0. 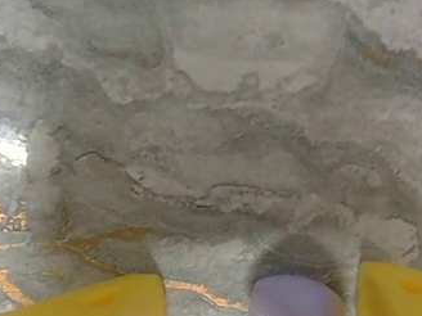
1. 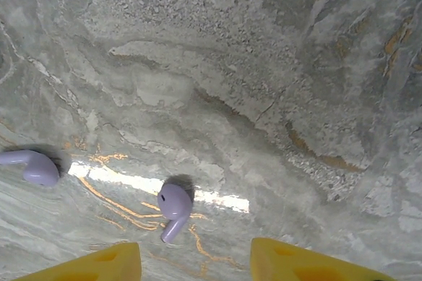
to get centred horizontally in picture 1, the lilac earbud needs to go right.
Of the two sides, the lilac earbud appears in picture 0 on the right.
